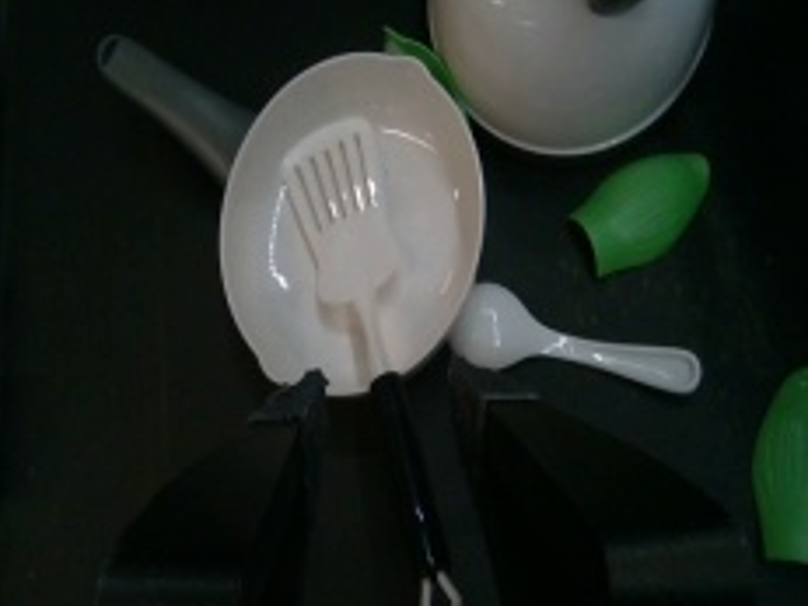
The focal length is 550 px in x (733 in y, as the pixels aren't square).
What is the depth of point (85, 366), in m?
0.293
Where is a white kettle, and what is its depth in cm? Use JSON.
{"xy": [578, 1], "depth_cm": 20.4}
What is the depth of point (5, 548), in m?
0.280
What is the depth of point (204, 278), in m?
0.289
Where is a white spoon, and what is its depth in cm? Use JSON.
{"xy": [498, 327], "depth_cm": 24.0}
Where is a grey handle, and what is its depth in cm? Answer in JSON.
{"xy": [162, 89], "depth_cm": 28.5}
